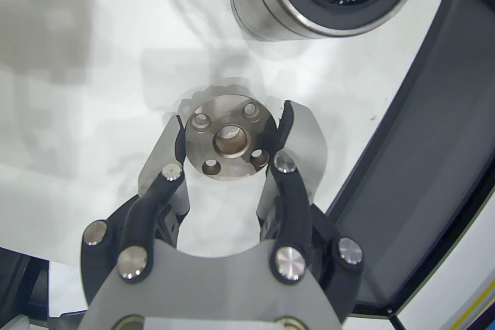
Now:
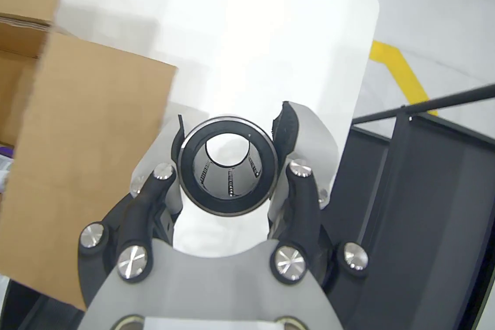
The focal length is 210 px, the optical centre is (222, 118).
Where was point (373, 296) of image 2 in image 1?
[369, 201]
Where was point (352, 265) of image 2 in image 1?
on the gripper
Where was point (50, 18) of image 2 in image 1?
out of view
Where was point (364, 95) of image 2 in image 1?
out of view
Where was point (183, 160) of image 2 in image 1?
moved
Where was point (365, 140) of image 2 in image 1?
hidden
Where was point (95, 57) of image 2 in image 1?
out of view
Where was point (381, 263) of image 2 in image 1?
[386, 167]
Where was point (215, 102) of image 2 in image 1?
out of view
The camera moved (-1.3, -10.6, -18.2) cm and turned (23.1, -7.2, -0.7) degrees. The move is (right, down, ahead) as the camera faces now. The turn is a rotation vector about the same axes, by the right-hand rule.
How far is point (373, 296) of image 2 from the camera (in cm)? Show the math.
Same point in image 1: (369, 201)
Lens distortion: too large to triangulate
Estimated depth ≈ 46.2 cm
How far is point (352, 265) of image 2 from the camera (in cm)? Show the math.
Same point in image 1: it moves with the camera, so can't triangulate
Estimated depth ≈ 6.4 cm
